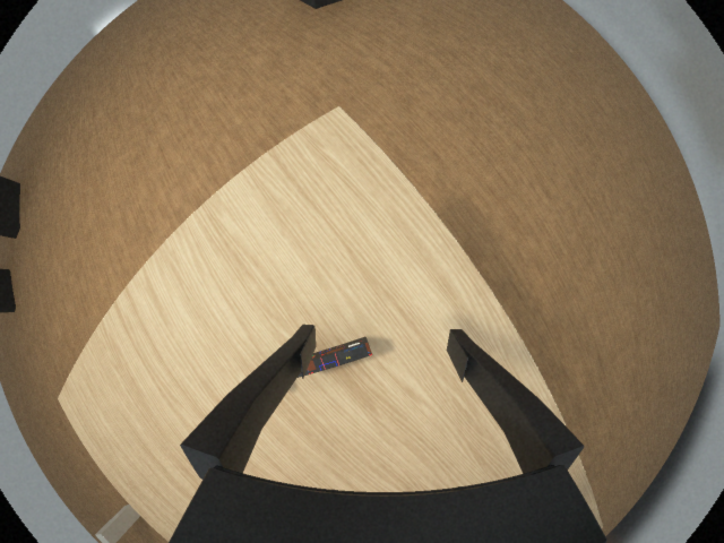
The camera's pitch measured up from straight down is 4 deg.
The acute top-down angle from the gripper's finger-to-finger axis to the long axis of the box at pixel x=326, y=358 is 21 deg.
